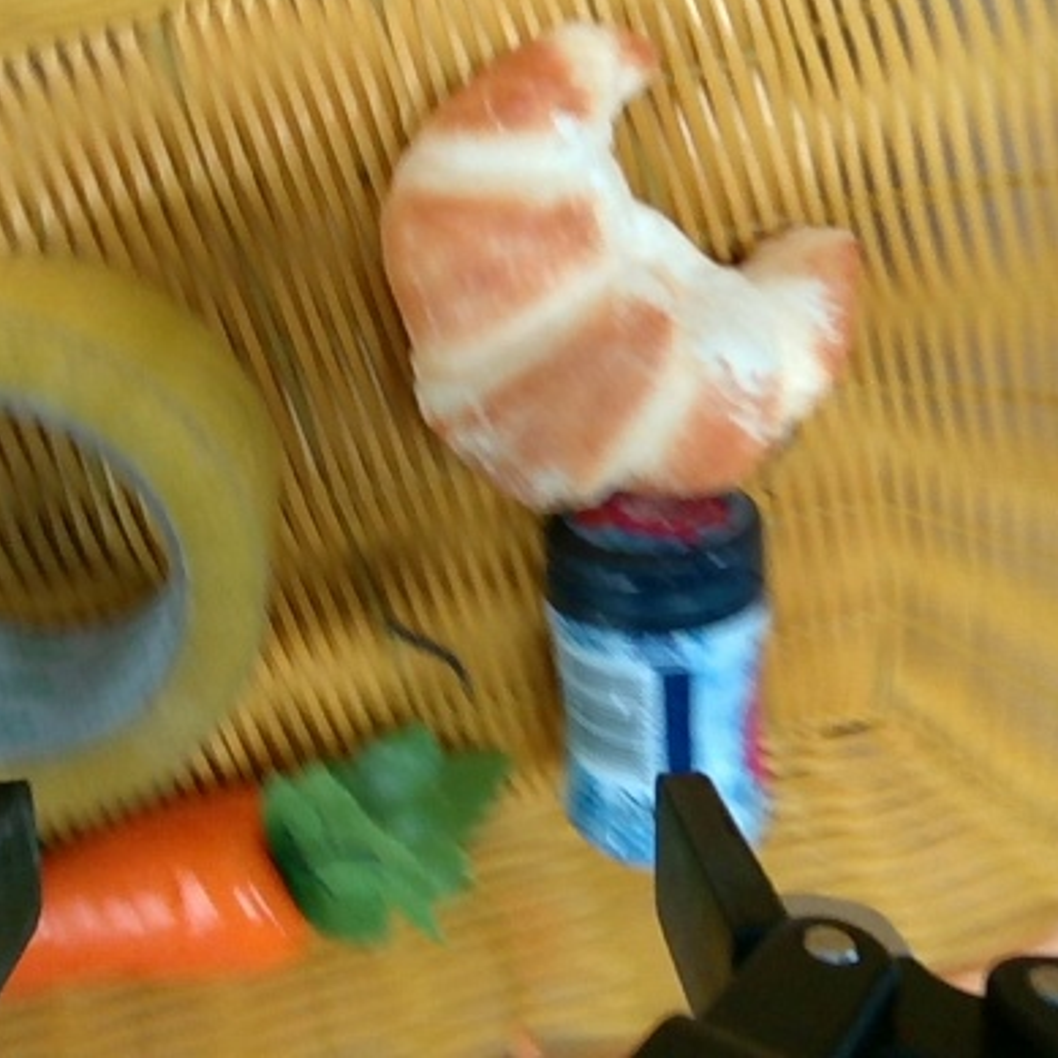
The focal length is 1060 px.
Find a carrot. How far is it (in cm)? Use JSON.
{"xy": [216, 882], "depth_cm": 24.7}
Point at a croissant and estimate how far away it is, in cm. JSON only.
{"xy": [596, 363], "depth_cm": 19.3}
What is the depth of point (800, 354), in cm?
20.5
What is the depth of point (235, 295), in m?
0.230
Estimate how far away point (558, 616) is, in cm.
22.8
